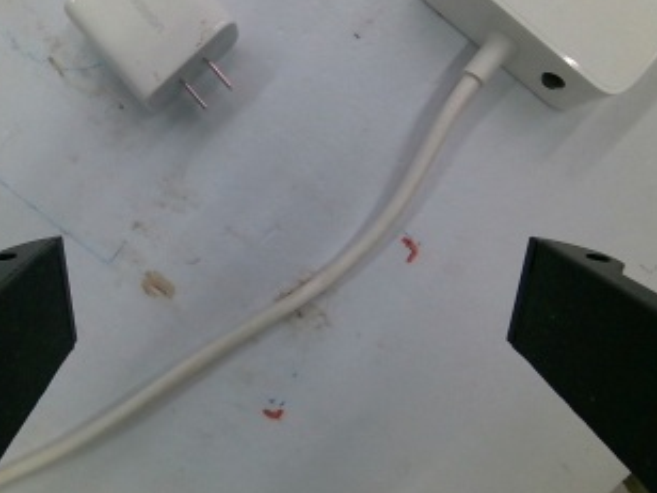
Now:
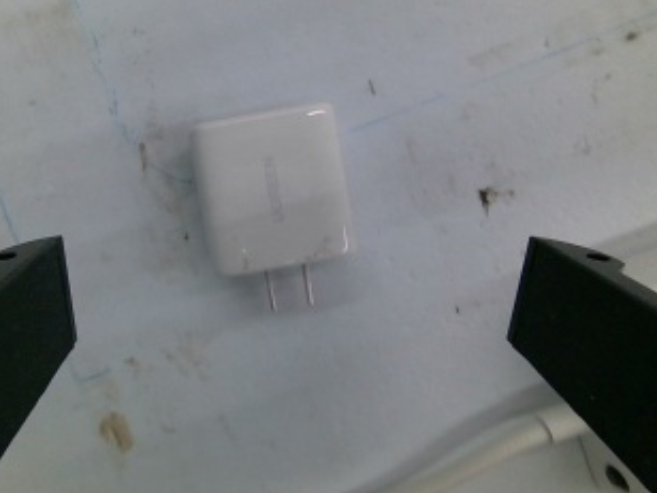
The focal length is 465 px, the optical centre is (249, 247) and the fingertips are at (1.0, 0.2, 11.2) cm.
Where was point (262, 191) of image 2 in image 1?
[136, 16]
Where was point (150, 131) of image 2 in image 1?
[49, 44]
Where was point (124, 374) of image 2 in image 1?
[137, 238]
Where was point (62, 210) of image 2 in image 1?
[23, 142]
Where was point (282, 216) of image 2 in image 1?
[161, 25]
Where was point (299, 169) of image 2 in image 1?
out of view
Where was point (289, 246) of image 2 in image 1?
[180, 45]
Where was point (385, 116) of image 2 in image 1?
out of view
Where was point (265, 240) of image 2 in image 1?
[160, 50]
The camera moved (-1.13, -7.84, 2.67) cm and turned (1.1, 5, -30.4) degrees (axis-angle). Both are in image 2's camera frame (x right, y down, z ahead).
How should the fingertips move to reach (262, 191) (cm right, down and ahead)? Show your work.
In image 1: (136, 16)
Lens distortion: small
With the camera's turn undone = (136, 16) rotated by (-1.1, -5, 30.4) degrees = (227, -12)
Shift in y = -12 − 191 = -203 px
Pixels from centre = -12 − 247 = -259 px
Depth = (focal length × move down − pixels from centre × move ahead) ÷ shift = (465 × (-7.84) − (-259) × 2.67) ÷ (-203) = (-3645.6 − (-691.53)) ÷ (-203) = -2954.07 ÷ (-203) = 14.6 cm
Right of the camera = (x − centre x) × depth ÷ focal length = (262 − 249) × 14.6 ÷ 465 = 0.4 cm
Down from the camera = (y − centre y) × depth ÷ focal length = (191 − 247) × 14.6 ÷ 465 = -1.8 cm
From the fingertips = (right, down, depth) − fingertips = (0.4, -1.8, 14.6) − (1.0, 0.2, 11.2) = (-0.6, -2.0, 3.4) cm
If I closed now, would that point be between the fingertips? no
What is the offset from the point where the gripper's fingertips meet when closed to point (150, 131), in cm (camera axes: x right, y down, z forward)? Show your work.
In image 1: (49, 44)
Lens distortion: small
With the camera's turn undone = (49, 44) rotated by (-1.1, -5, 30.4) degrees = (136, -37)
Shift in y = -37 − 131 = -168 px
Pixels from centre = -37 − 247 = -284 px
Depth = (focal length × move down − pixels from centre × move ahead) ÷ shift = (465 × (-7.84) − (-284) × 2.67) ÷ (-168) = (-3645.6 − (-758.28)) ÷ (-168) = -2887.32 ÷ (-168) = 17.2 cm
Right of the camera = (x − centre x) × depth ÷ focal length = (150 − 249) × 17.2 ÷ 465 = -3.7 cm
Down from the camera = (y − centre y) × depth ÷ focal length = (131 − 247) × 17.2 ÷ 465 = -4.3 cm
From the fingertips = (right, down, depth) − fingertips = (-3.7, -4.3, 17.2) − (1.0, 0.2, 11.2) = (-4.7, -4.5, 6.0) cm
If I closed now, would that point be between the fingertips? no
